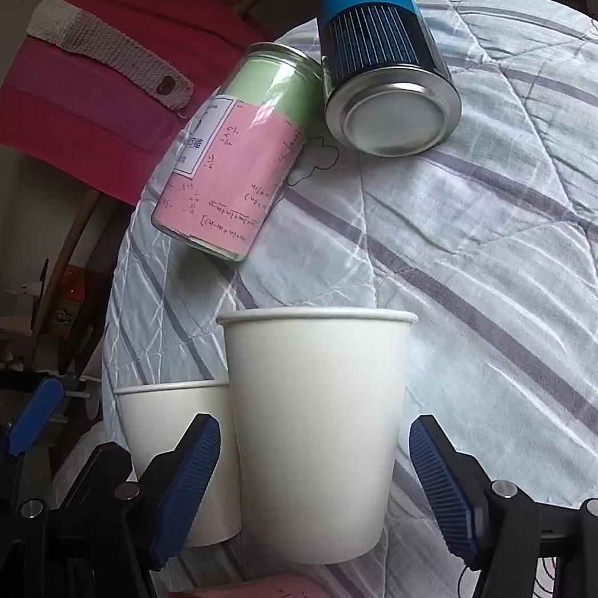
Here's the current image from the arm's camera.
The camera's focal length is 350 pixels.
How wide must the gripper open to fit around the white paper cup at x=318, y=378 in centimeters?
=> 5.4 centimetres
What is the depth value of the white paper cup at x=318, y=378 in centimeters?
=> 9.9 centimetres
